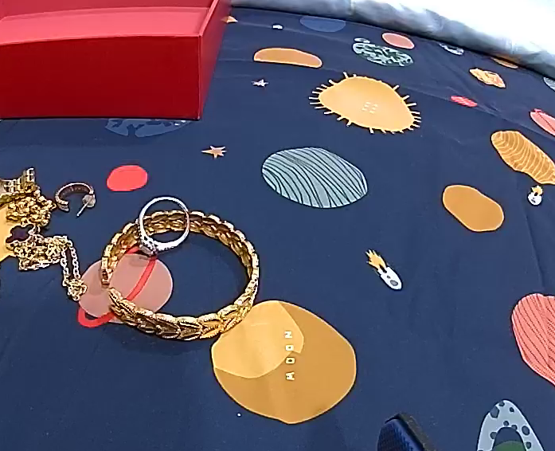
What's the distance from my viewpoint to the empty red tray at 35,78? Roughly is fine. Answer in a sentence. Answer: The distance from the camera to the empty red tray at 35,78 comes out to 9 inches.
Is the separation between point 234,35 and the camera under 10 inches? Answer: No
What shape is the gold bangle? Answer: A round ring
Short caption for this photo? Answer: Jewelry on space-themed bedding
How much more distant than point 474,339 is point 365,55? Roughly is fine. Answer in a sentence. Answer: From the viewpoint, point 365,55 is farther than point 474,339 by approximately 9 inches.
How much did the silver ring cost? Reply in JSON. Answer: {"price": null, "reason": "The photo doesn't show what the ring cost."}
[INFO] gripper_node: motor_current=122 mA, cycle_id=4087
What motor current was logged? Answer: The logged motor current was 122 mA.
